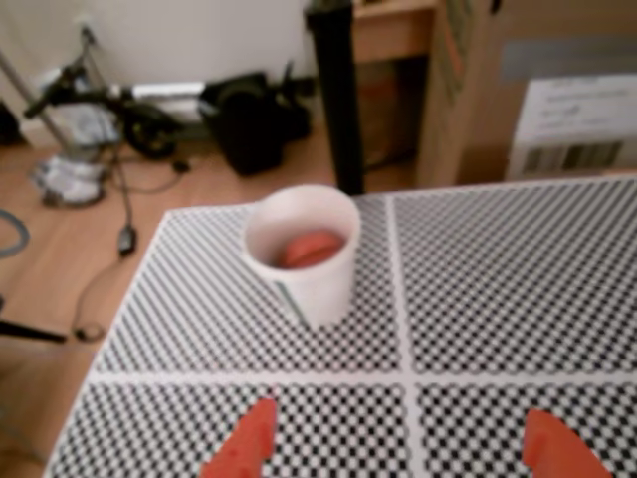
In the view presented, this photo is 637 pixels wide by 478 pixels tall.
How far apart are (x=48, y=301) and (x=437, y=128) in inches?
44.65

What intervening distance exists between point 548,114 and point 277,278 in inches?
16.61

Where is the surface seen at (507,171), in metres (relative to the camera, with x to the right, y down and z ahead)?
(0.284, -0.109, 0.519)

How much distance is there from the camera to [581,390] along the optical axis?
0.772 ft

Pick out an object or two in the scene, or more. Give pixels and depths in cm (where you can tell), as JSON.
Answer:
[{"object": "basketball", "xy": [309, 248]}, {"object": "wooden floor", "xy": [70, 254], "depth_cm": 110.7}, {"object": "bench", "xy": [519, 288], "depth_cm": 28.6}, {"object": "cup", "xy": [317, 284], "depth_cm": 22.9}, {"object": "cardboard box", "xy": [558, 110], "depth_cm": 42.7}, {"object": "black post", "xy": [335, 95], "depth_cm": 31.7}]

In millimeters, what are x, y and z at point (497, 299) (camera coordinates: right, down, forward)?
(147, 45, 283)

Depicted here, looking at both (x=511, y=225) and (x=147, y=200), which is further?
(x=147, y=200)

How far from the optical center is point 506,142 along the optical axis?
18.86 inches

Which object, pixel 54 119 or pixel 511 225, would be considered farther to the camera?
pixel 54 119

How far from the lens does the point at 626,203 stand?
31.5 centimetres

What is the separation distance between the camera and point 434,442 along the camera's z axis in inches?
9.29

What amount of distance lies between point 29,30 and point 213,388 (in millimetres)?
1499

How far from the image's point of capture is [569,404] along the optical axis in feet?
0.761

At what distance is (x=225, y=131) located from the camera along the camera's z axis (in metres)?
1.138

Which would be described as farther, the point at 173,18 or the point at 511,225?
the point at 173,18

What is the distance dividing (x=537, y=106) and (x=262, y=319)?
0.417 meters

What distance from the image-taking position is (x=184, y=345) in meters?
0.300

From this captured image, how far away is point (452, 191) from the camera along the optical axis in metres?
0.354
